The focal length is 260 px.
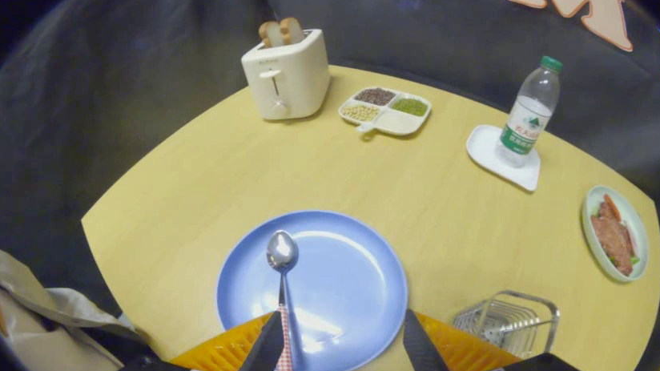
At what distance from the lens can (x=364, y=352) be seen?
0.200 meters

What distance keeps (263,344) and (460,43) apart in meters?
0.703

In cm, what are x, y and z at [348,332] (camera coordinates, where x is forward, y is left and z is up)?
(22.6, -1.6, -16.9)

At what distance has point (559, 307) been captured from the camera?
0.643 feet

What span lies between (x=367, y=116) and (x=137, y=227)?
1.555ft

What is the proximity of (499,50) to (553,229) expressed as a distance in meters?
0.466

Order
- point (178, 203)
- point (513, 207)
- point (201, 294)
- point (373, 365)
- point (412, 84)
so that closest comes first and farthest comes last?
point (373, 365)
point (201, 294)
point (513, 207)
point (178, 203)
point (412, 84)

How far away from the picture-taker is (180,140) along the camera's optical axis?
0.527 m

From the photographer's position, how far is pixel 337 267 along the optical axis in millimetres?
280

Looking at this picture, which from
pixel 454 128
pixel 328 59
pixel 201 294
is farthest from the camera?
pixel 328 59

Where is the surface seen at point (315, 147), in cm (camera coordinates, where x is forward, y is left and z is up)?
(44.1, 2.6, 7.5)

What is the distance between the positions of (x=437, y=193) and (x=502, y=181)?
0.118m

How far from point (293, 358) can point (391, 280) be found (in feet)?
0.465

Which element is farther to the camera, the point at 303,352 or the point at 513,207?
the point at 513,207

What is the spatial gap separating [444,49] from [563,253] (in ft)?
1.872

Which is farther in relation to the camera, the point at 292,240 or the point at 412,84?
the point at 412,84

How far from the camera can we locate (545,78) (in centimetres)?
23.9

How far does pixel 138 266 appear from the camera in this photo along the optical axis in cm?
31.7

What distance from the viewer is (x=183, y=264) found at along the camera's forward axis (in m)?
0.311

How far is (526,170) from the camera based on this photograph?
0.345 m

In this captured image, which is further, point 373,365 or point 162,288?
point 162,288

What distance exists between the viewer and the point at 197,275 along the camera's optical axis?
298 mm

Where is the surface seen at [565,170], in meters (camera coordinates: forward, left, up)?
(0.341, -0.434, 0.051)
